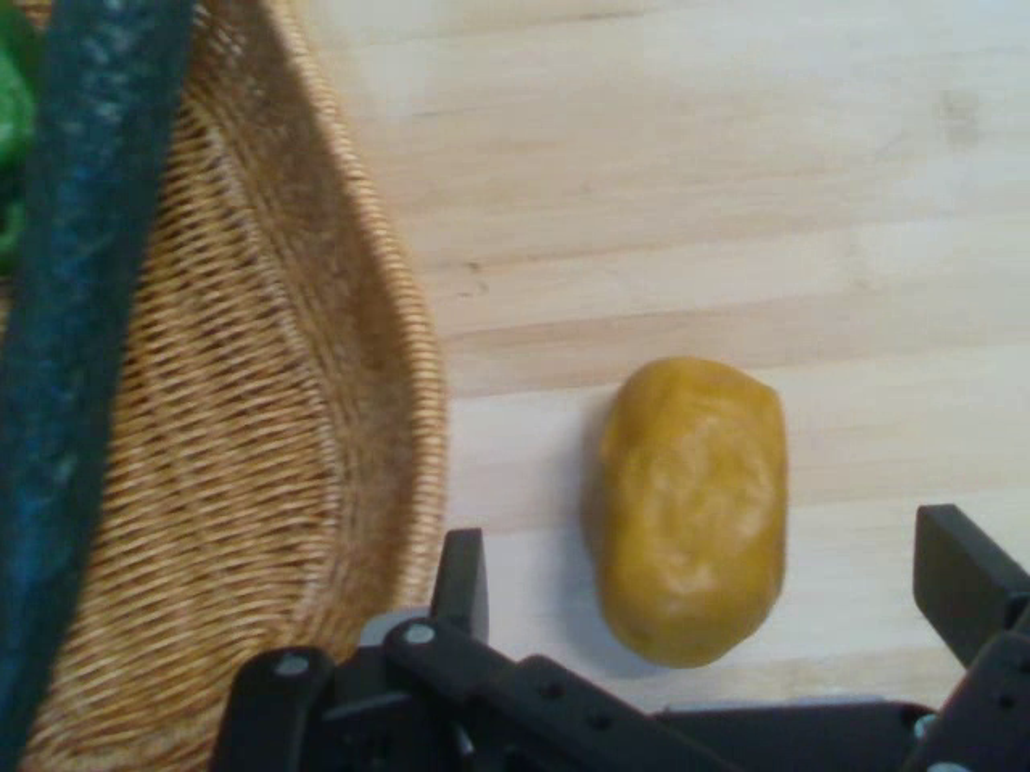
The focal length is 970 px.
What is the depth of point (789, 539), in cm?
32.1
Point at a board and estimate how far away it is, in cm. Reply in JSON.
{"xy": [725, 209], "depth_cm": 35.0}
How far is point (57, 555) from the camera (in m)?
0.291
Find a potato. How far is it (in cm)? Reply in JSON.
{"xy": [692, 507], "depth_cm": 28.2}
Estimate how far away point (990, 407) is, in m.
0.329
